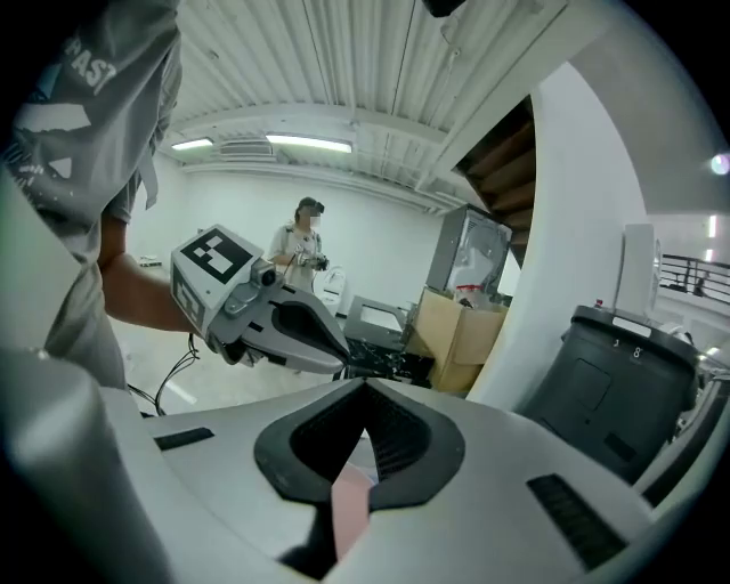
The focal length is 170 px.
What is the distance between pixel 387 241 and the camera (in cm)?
294.7

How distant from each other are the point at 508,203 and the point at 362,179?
7.188ft

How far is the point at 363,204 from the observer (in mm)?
2864

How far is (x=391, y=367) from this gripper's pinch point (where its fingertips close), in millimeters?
805

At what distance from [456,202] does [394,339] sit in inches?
103.15

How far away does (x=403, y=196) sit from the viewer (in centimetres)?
268.8

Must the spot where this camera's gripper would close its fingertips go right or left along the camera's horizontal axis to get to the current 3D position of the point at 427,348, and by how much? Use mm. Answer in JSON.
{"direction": "right", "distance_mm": 366}

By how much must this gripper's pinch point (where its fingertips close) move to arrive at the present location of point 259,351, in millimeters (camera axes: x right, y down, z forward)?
(-92, 4, 33)

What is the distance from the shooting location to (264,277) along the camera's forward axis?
0.521 ft

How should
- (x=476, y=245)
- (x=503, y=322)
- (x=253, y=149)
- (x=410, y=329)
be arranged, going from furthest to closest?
(x=253, y=149) > (x=476, y=245) > (x=410, y=329) > (x=503, y=322)

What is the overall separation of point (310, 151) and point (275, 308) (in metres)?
3.268

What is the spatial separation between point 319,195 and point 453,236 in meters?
2.399

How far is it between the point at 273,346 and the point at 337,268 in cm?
286.2

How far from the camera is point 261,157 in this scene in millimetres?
2245

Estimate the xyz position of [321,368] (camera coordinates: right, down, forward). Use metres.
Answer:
(-0.044, 0.076, 0.155)

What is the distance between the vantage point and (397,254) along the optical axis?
297.5cm

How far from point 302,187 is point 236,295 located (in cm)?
334.4

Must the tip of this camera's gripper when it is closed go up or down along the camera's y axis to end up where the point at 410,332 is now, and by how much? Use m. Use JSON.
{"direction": "down", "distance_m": 0.240}

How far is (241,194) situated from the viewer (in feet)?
8.465

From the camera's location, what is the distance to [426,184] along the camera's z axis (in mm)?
2257

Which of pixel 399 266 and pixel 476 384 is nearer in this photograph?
pixel 476 384

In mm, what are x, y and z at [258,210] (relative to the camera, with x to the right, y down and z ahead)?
(-1960, -1456, 2651)

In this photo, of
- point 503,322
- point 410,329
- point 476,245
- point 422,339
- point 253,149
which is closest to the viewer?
point 503,322

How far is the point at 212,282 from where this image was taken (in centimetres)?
11.5

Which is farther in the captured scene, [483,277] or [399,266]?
[399,266]

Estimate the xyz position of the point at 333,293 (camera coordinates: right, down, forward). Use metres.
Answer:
(-0.555, 0.055, 2.876)

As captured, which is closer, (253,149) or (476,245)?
(476,245)
